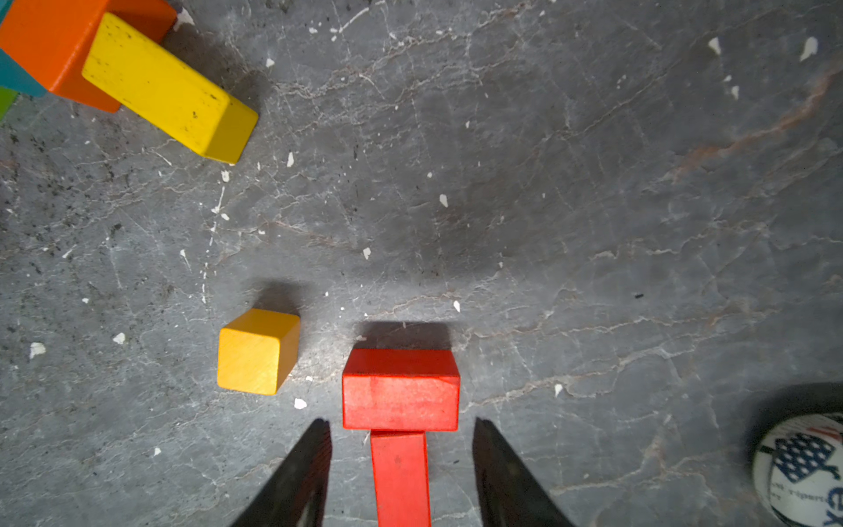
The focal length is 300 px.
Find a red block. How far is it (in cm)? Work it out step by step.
Position in the image: (399, 385)
Edges: (342, 389), (459, 391)
Size in the image = √((459 − 342)² + (391 − 389)²) = 117 px
Real size ≈ 5.9 cm
Distance from the camera = focal length × real size ÷ size in the image = 300 × 5.9 ÷ 117 = 15.1 cm
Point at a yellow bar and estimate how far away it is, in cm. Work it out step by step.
Position in the image: (130, 66)
Edges: (148, 120), (186, 64)
Size in the image = √((186 − 148)² + (120 − 64)²) = 68 px
Real size ≈ 2.8 cm
Distance from the camera = focal length × real size ÷ size in the image = 300 × 2.8 ÷ 68 = 12.4 cm
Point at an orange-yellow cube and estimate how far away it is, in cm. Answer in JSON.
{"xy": [259, 341], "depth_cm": 14.3}
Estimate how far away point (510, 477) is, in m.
0.07
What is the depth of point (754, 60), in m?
0.15
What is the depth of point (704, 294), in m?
0.17
